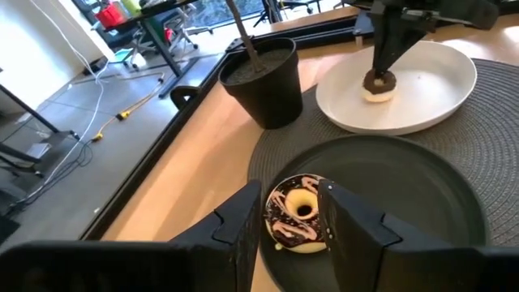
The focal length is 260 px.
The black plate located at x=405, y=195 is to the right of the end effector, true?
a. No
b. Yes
b

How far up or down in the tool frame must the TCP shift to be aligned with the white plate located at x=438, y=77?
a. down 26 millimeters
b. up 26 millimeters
b

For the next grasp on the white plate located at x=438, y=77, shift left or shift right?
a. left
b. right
b

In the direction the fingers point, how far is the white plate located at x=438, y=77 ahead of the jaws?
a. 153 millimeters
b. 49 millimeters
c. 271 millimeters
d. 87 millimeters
c

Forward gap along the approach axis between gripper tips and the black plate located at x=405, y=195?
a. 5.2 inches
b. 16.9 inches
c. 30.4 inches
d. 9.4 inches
a

